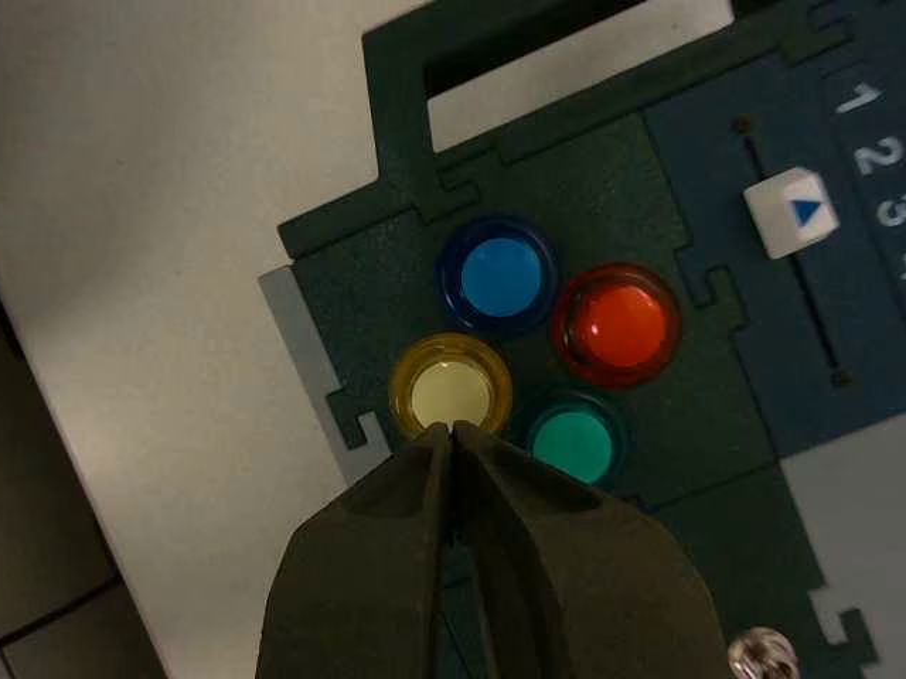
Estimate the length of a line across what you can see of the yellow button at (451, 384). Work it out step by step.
True size ≈ 3.2 cm
Opposite edges: (388, 387), (511, 382)
Apparent size = √((511 - 388)² + (387 - 382)²) = 123 px
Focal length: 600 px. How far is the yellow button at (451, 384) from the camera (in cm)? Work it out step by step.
Distance from the camera = focal length × true size / apparent size = 600 × 3.2 / 123 = 15.6 cm
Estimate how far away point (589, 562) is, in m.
0.075
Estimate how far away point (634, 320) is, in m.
0.148
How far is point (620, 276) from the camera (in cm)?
15.1
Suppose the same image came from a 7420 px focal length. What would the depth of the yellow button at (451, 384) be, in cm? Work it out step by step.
Distance from the camera = focal length × true size / apparent size = 7420 × 3.2 / 123 = 193.0 cm
